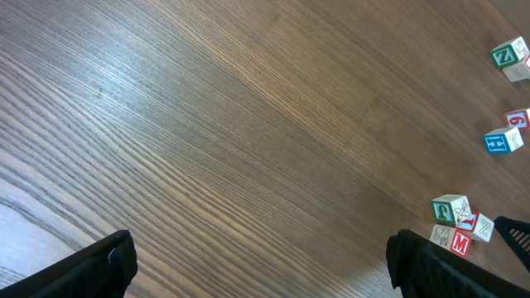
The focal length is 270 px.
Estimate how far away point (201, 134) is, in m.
0.289
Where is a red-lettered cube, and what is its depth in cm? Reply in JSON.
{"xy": [450, 237], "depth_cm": 34.0}
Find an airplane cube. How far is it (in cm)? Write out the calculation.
Location: (503, 140)
Edges: (499, 128), (507, 152)
Apparent size = sqrt((507 - 499)^2 + (152 - 128)^2) = 25 px
Actual size: about 3.7 cm
Depth = focal length * actual size / apparent size = 270 * 3.7 / 25 = 40.0 cm
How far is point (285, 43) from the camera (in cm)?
32.8
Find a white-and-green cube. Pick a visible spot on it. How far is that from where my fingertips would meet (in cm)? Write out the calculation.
Where the fingertips would meet: at (263, 244), depth: about 9.5 cm
White-and-green cube: at (510, 52), depth: about 41.1 cm
Forward = object depth - fingertip depth = 41.1 - 9.5 = 31.6 cm
Right of the fingertips: about 37.9 cm
Down from the fingertips: about -18.4 cm
Total distance = sqrt(forward^2 + right^2 + down^2) = sqrt(31.6^2 + 37.9^2 + (-18.4)^2) = 52.7 cm
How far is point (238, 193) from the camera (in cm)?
29.5
